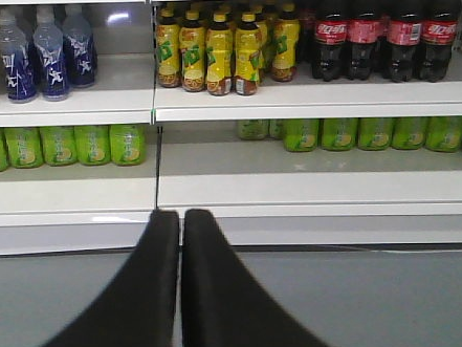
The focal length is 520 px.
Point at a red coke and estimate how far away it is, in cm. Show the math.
Pixel: (444, 7)
Endpoints: (423, 35), (454, 41)
Size in the image = √((454 - 423)² + (41 - 35)²) = 32 px
Real size ≈ 7.6 cm
Distance from the camera = focal length · real size / size in the image = 520 · 7.6 / 32 = 123.5 cm
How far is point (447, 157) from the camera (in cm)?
148.5
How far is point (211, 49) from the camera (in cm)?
125.6
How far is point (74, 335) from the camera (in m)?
0.07
